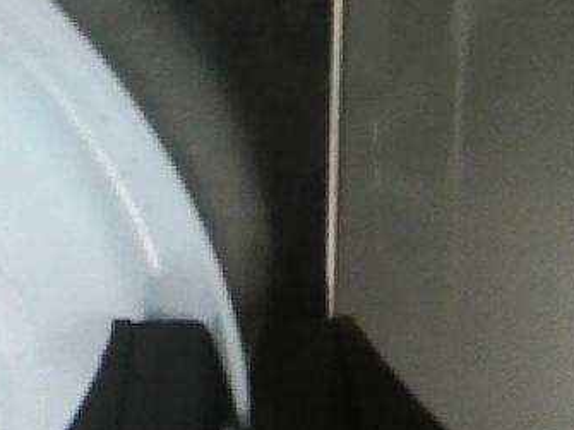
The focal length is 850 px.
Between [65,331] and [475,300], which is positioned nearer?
[65,331]

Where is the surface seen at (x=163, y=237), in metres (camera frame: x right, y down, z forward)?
(-0.016, 0.003, 0.112)

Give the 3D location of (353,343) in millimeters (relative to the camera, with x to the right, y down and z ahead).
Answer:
(8, 16, 108)

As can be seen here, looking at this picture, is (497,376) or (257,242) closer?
(257,242)

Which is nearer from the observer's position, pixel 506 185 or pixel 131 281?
pixel 131 281

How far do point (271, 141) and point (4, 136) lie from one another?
3.6cm

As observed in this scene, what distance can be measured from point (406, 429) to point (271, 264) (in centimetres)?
3.8

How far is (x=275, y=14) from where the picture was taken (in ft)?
0.367

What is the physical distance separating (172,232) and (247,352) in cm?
2.1

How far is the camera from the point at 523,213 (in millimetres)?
885

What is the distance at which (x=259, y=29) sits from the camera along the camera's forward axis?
0.369 ft

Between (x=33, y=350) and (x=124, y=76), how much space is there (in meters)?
0.042

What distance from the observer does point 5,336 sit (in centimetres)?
12.1

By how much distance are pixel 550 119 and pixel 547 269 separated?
0.155m

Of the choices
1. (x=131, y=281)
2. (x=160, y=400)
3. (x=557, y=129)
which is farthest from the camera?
(x=557, y=129)

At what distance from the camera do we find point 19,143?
0.110 metres

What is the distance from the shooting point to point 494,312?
912 millimetres

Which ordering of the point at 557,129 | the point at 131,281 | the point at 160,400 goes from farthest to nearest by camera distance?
the point at 557,129, the point at 131,281, the point at 160,400

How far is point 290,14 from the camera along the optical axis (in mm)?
112

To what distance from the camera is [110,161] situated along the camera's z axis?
0.111 meters

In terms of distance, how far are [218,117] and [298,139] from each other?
0.038 ft

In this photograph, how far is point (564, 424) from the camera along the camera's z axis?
3.060 feet

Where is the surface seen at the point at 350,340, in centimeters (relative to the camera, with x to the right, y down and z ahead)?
(0.8, 1.6, 11.0)
